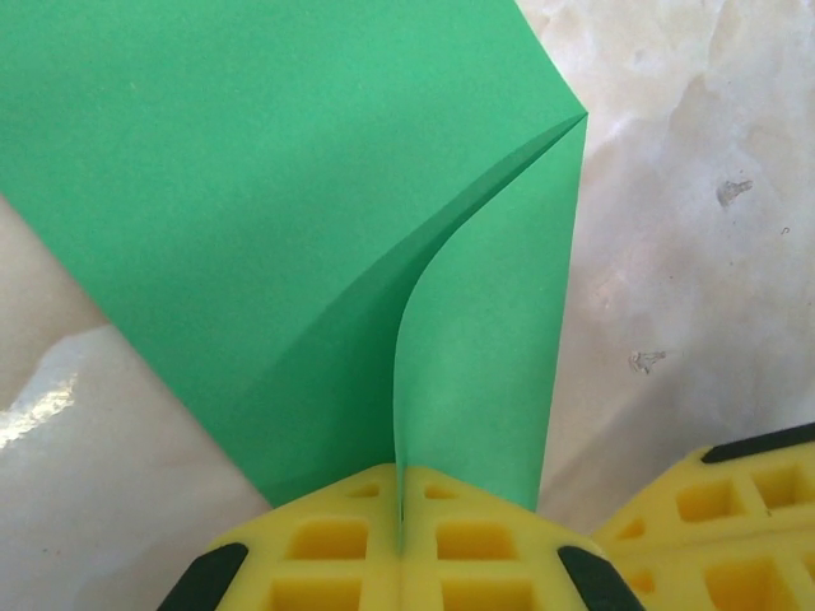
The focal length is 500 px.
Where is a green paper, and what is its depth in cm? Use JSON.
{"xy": [247, 172], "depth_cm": 8.2}
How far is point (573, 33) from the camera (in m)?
0.109
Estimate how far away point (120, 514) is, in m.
0.077
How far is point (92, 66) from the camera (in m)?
0.073
